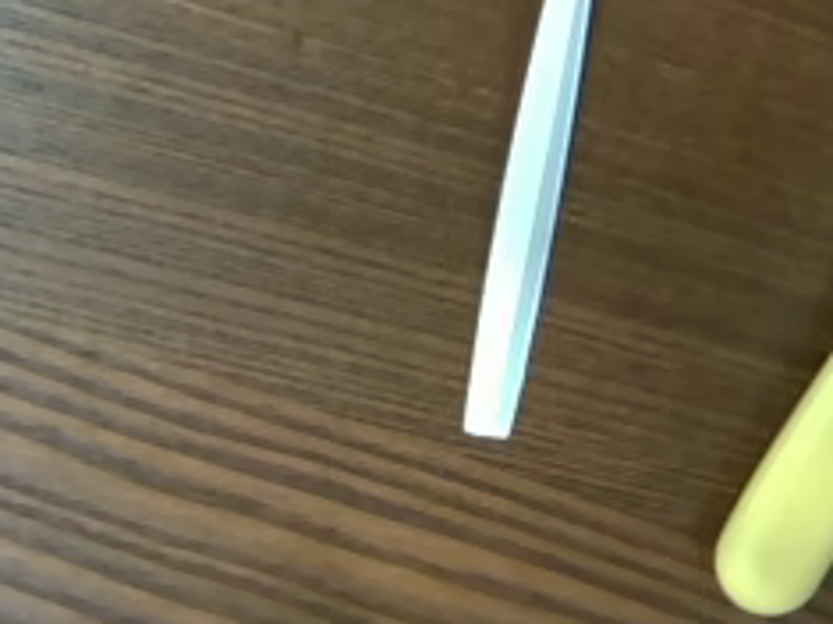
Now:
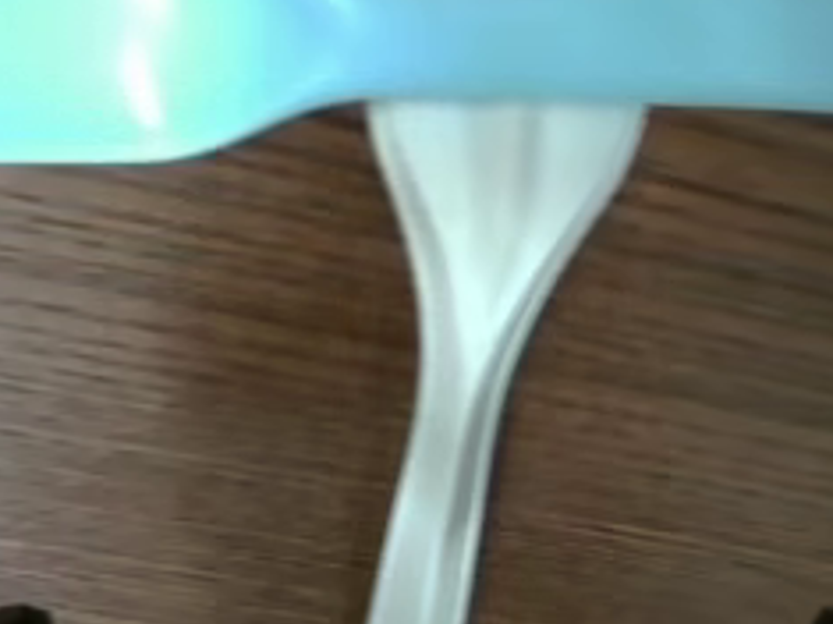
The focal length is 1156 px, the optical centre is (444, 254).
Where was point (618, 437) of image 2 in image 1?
[657, 3]
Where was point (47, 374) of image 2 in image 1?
out of view
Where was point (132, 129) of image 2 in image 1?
out of view
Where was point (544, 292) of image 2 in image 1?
out of view
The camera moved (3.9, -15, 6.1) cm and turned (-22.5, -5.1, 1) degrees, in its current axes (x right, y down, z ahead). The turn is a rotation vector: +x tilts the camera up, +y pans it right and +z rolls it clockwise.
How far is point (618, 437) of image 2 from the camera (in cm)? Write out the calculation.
Match in image 1: (657, 3)
Lens distortion: small
Corrected for the turn = (657, 3) rotated by (22.5, 5.1, -1) degrees = (809, -568)
Parallax in y = -568 - 437 = -1005 px
Pixels from centre = -568 - 254 = -822 px
Depth = (focal length · move down - pixels from centre · move ahead) / parallax = (1156 · (-15) - (-822) · 6.1) / (-1005) = (-17340 - (-5014.2)) / (-1005) = -12325.8 / (-1005) = 12.3 cm
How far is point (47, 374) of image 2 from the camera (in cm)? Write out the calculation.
Match in image 1: out of view, so can't triangulate
Depth by eye ≈ 11.7 cm
